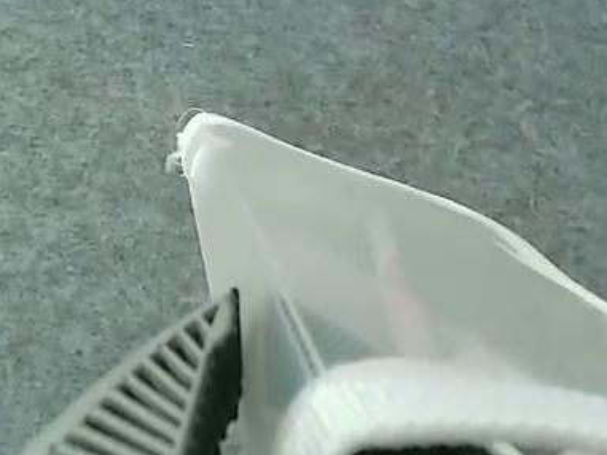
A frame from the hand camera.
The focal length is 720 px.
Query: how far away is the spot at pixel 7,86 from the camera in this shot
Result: 306 mm
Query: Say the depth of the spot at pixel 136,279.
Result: 274 mm
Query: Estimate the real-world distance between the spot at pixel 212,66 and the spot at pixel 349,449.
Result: 260 mm
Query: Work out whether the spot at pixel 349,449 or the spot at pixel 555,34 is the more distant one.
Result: The spot at pixel 555,34
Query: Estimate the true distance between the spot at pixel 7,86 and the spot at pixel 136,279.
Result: 104 mm
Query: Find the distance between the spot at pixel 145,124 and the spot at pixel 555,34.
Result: 206 mm
